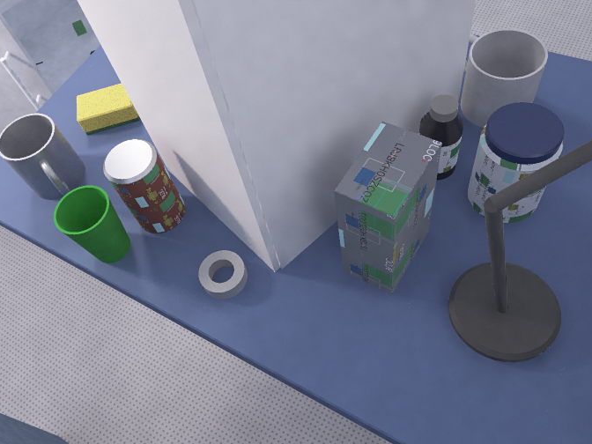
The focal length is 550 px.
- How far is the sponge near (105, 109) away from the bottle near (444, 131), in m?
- 0.490 m
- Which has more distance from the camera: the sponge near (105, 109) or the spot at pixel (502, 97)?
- The sponge near (105, 109)
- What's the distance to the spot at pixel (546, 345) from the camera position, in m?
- 0.571 m
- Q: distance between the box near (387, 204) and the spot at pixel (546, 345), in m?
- 0.233 m
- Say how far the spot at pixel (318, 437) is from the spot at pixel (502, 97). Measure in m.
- 0.841 m
